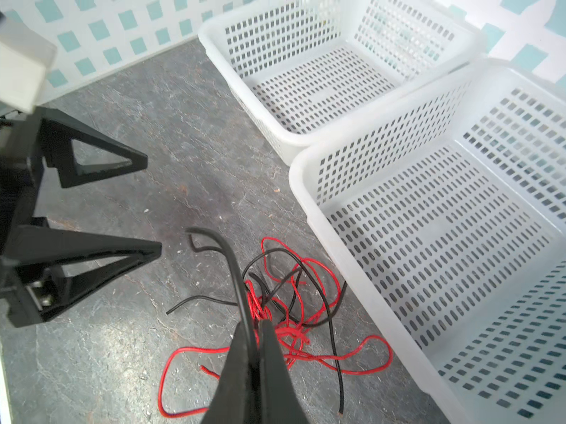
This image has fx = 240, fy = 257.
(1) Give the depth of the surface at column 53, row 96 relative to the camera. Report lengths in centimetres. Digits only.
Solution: 44.4
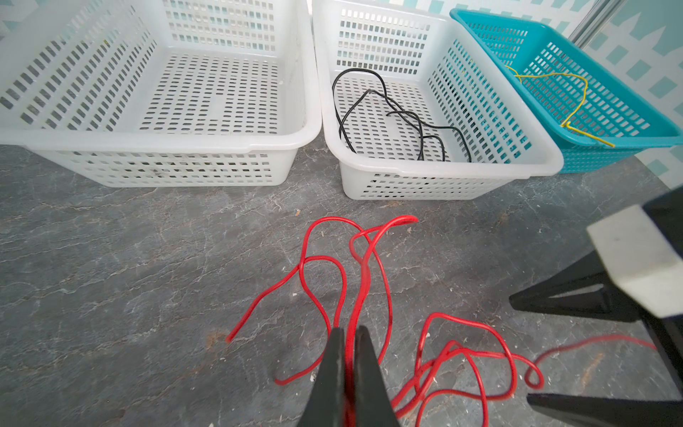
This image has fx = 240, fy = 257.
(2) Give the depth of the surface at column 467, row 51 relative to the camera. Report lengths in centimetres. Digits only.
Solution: 39.5
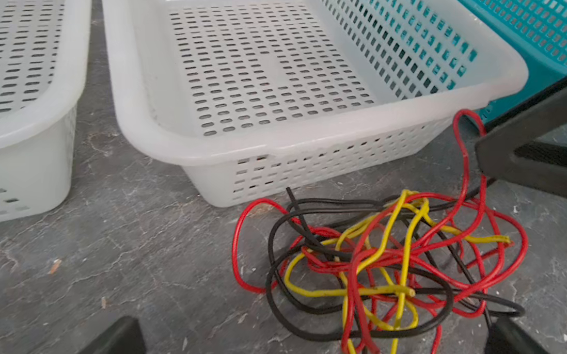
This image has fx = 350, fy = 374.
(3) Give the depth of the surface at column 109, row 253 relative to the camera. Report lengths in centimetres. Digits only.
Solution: 23.4
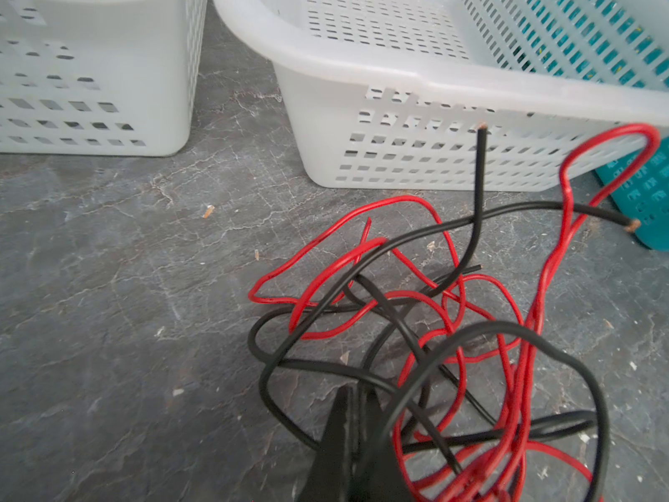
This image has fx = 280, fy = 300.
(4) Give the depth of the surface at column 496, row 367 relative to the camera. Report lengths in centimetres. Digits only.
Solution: 15.5
